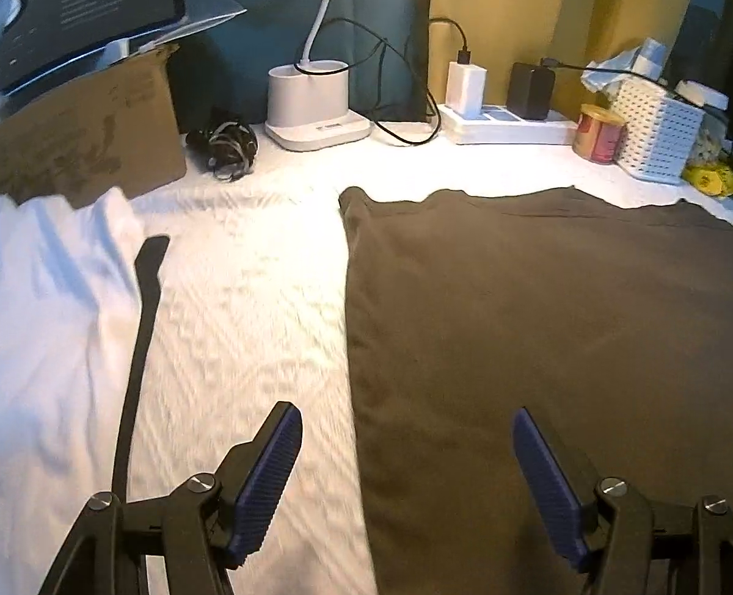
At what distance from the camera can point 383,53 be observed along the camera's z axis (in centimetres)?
36.5

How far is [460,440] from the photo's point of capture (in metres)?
0.151

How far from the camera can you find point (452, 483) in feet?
0.451

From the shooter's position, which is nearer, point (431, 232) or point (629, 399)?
point (629, 399)

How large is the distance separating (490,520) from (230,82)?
45.6 centimetres

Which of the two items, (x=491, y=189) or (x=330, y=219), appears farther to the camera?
(x=491, y=189)

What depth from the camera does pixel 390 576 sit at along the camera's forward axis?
113 millimetres

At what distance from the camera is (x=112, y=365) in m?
0.159

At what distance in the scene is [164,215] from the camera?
0.889 ft

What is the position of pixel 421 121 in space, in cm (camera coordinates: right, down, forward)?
(6.2, -21.7, 42.0)

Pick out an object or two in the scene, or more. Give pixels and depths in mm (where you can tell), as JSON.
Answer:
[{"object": "cardboard box", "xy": [68, 143]}, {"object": "dark brown shirt", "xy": [583, 337], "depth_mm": 190}, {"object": "white garment", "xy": [27, 300]}, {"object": "power strip", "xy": [502, 124], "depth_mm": 367}]

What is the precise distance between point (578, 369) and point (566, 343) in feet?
0.057

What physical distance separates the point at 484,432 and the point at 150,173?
13.32 inches

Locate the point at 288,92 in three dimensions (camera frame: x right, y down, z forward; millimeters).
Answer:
(-85, -212, 342)

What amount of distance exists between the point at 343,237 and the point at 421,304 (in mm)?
84

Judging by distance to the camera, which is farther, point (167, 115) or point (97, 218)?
point (167, 115)

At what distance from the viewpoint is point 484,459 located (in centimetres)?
14.4

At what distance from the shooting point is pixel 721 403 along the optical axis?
14.8 cm
